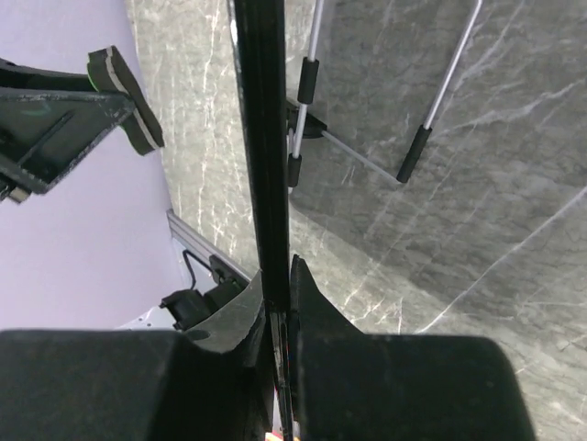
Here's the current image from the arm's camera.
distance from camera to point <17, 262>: 67 centimeters
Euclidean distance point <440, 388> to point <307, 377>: 1 centimeter
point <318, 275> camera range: 48 centimeters
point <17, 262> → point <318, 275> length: 59 centimeters
